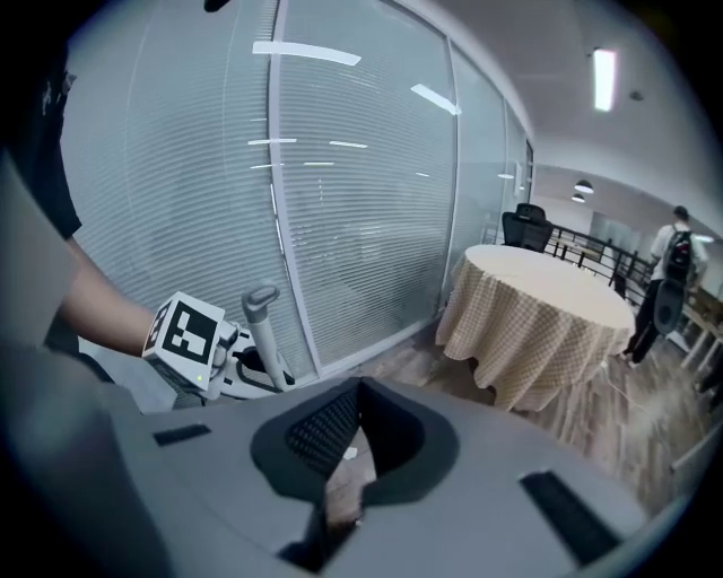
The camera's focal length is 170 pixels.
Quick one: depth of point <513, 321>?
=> 50 cm
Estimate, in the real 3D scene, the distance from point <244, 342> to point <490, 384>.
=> 94 cm
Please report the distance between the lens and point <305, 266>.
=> 69 cm
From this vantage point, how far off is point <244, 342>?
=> 20 cm
